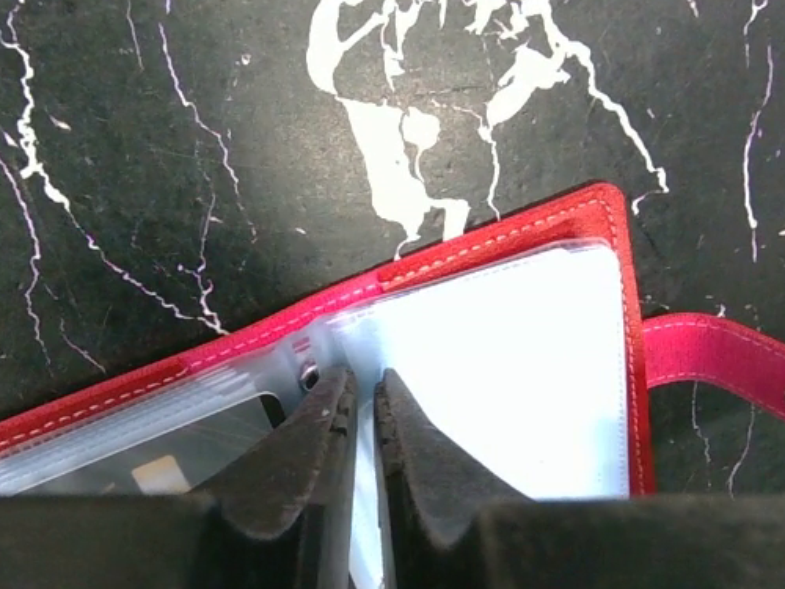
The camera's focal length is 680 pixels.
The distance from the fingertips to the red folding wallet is 83 millimeters.
